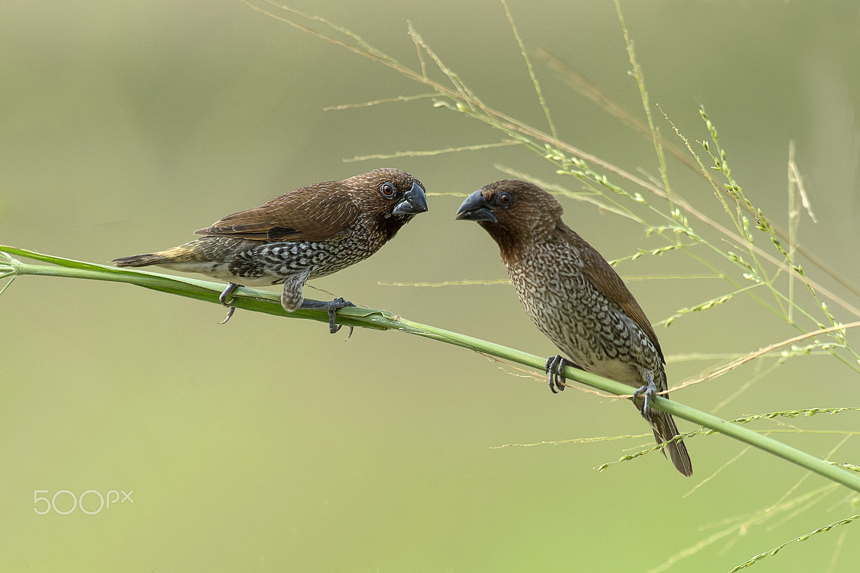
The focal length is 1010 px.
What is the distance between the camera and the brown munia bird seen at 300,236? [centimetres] 33.3 centimetres
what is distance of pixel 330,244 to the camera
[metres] 0.337 metres
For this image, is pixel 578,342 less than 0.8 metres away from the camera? yes
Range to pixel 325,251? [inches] 13.3 inches
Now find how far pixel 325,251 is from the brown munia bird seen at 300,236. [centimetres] 1.1 centimetres
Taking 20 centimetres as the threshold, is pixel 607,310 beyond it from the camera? yes
